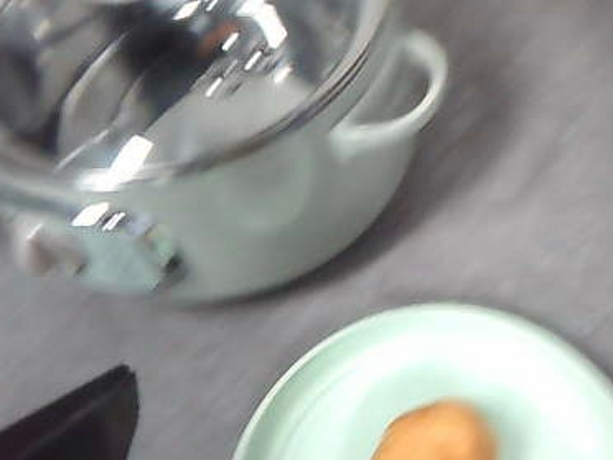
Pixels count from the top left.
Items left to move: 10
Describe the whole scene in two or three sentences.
A pale green pot with a looped side handle and a shiny, reflective lid stands on a grey surface. In front of it is a light green plate with a rounded orange-brown item on it, partly cut off by the edge of the photo. A dark, angular piece juts in at the lower left, and the image is somewhat blurry.
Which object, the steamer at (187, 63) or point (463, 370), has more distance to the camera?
The steamer at (187, 63)
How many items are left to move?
There are 10 items left to move.
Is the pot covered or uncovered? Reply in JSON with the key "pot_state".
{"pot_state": "covered"}
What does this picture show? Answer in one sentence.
A pale green pot with a shiny lid sits on a grey surface near a light green plate holding an orange-brown item.
